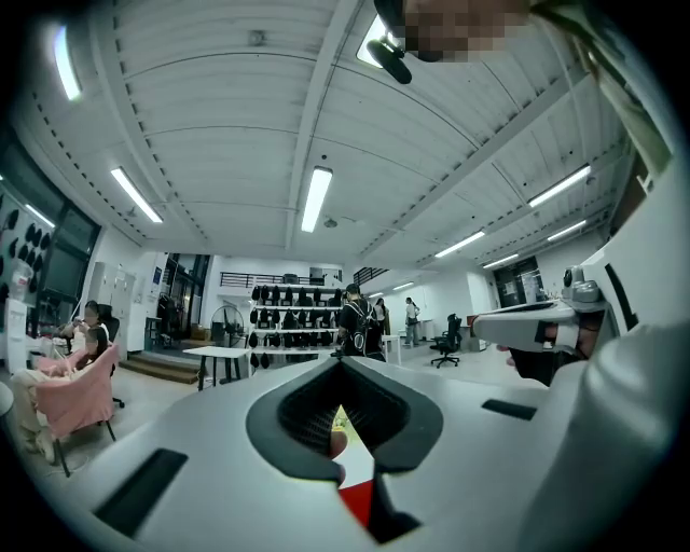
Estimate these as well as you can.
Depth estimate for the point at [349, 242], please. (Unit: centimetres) 366.1 cm.
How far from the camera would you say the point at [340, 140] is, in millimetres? About 1410 mm.
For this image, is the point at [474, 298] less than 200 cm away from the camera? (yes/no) No.
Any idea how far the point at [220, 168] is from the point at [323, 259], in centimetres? roughly 287.1 cm
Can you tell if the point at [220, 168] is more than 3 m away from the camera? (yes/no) No.
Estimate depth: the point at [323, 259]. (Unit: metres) Close to 4.013 m.
